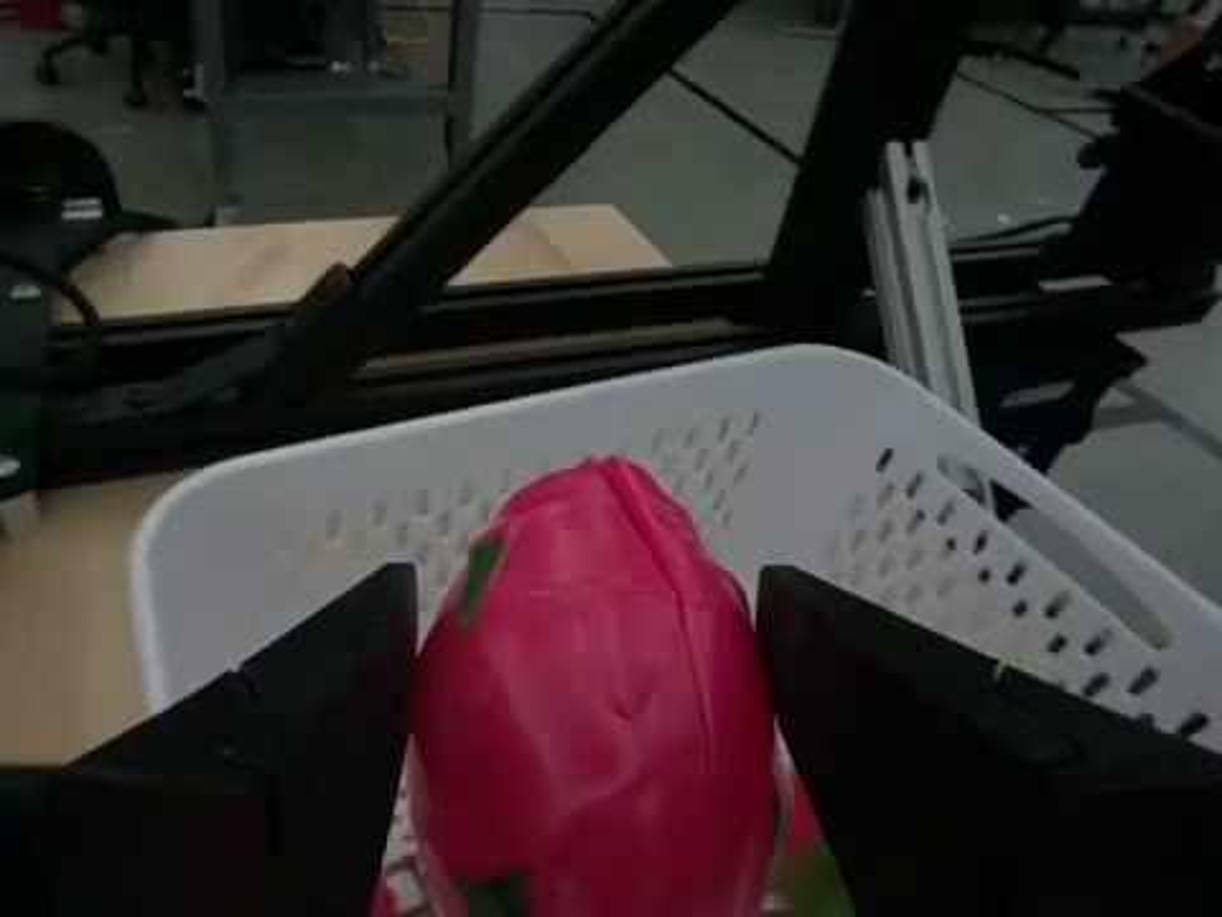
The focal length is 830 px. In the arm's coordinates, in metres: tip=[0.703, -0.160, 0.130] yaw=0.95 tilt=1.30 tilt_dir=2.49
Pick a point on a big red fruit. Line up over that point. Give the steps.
Big red fruit: at (591, 676)
Going straight down, the gripper lands at: (590, 609)
Gap right in the image ≈ -0.003 m
Gap up in the image ≈ -0.017 m
Image right, in the arm's axes = (cos(yaw), sin(yaw)) = (cos(0.95), sin(0.95)) = (0.582, 0.813)
Image up, in the arm's axes = (-sin(yaw), cos(yaw)) = (-0.813, 0.582)
Move = gap right × image right + gap up × image up = -0.003 × (0.582, 0.813) + (-0.017) × (-0.813, 0.582) = (0.012, -0.012) m
Goal = tip + move = (0.703, -0.160) + (0.012, -0.012) = (0.715, -0.172) m
Distance to move = √(0.012² + (-0.012)²) = 0.017 m
Lined up before the move (within 0.02 m)? 0.017 < 0.02, so yes
